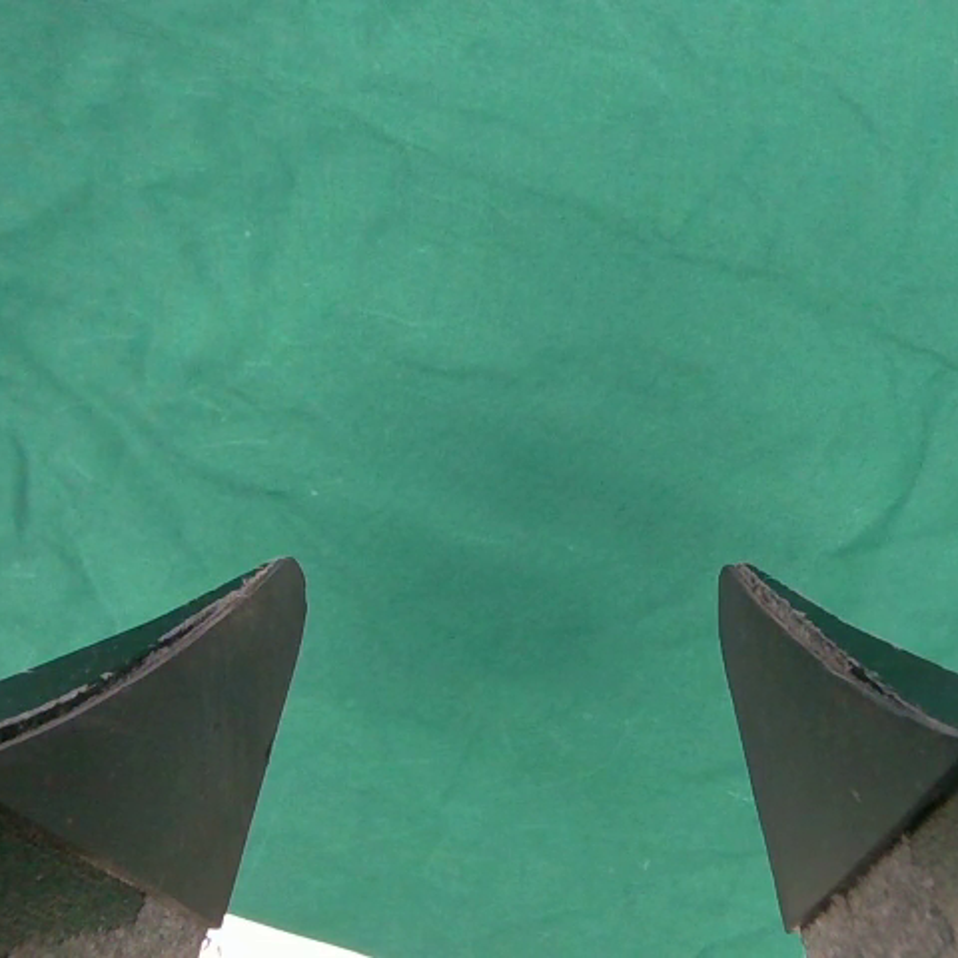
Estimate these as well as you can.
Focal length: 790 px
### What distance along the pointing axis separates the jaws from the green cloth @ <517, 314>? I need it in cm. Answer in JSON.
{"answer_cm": 13.8}

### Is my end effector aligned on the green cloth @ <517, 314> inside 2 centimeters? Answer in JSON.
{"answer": false}

